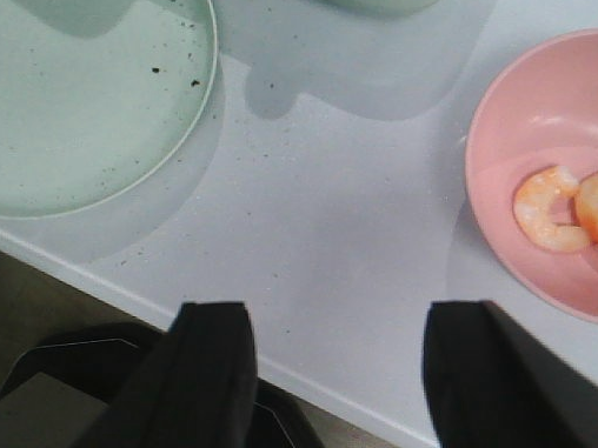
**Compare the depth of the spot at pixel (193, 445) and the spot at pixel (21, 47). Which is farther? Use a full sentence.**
Between the spot at pixel (193, 445) and the spot at pixel (21, 47), the more distant from the lens is the spot at pixel (21, 47).

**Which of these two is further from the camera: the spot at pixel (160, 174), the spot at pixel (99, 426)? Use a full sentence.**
In this photo, of the spot at pixel (160, 174) and the spot at pixel (99, 426), the more distant one is the spot at pixel (160, 174).

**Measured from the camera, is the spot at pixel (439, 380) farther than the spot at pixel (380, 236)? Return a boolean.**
False

